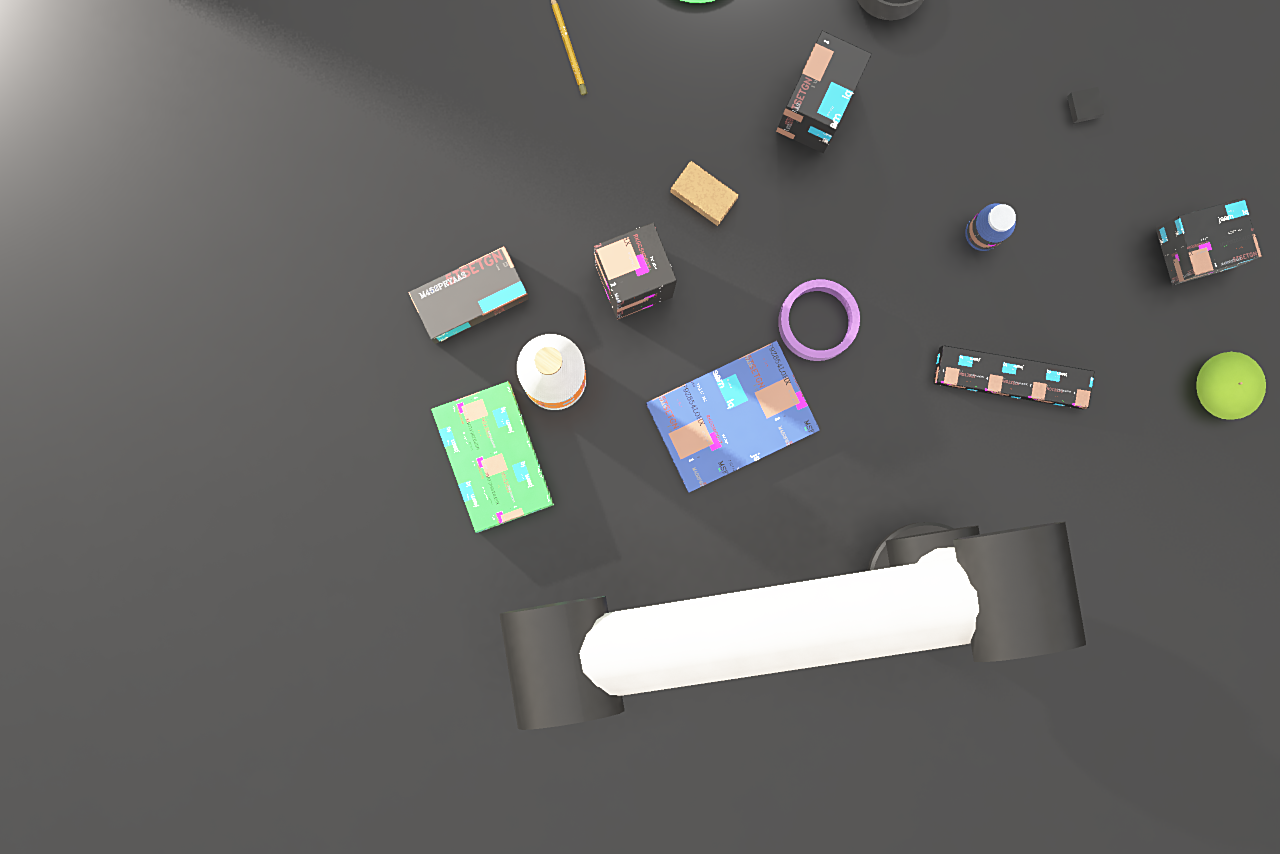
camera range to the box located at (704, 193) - 2.9m
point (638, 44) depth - 2.9m
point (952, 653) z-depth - 2.9m
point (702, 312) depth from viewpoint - 2.9m
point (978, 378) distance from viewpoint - 2.8m
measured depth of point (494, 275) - 2.8m
